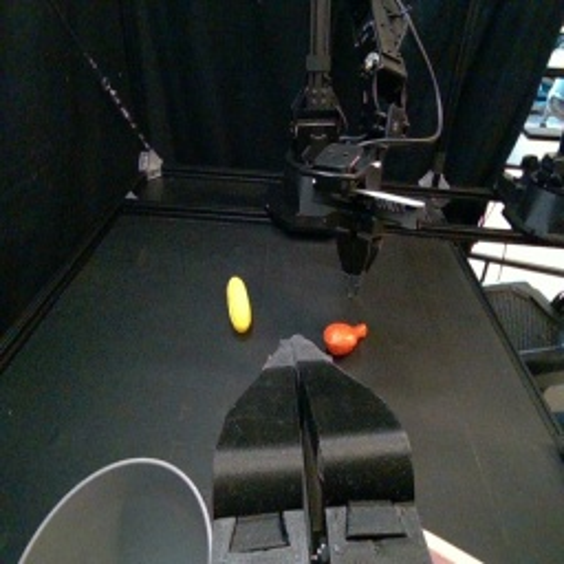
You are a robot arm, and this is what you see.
What depth would a depth sensor at the camera report for pixel <417, 194>, in centimetres? A rough figure will do. Number only.
Answer: 89
